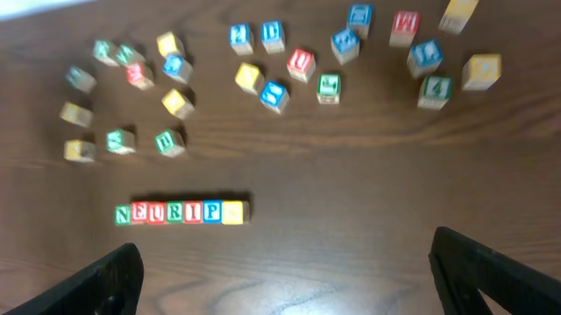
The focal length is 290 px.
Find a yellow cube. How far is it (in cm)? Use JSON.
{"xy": [250, 80], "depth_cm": 41.9}
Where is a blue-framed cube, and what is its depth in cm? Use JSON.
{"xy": [273, 97], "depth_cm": 40.3}
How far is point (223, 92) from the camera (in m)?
0.460
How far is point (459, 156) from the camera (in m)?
0.359
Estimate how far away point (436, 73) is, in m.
0.383
